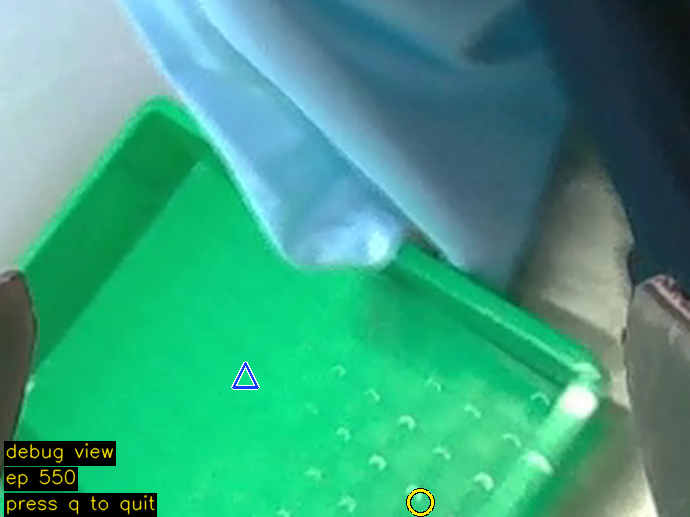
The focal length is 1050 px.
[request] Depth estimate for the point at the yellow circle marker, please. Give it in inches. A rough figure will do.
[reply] 21
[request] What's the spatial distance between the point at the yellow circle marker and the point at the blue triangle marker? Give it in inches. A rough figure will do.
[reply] 6
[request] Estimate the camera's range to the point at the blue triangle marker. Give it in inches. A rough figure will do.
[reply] 24
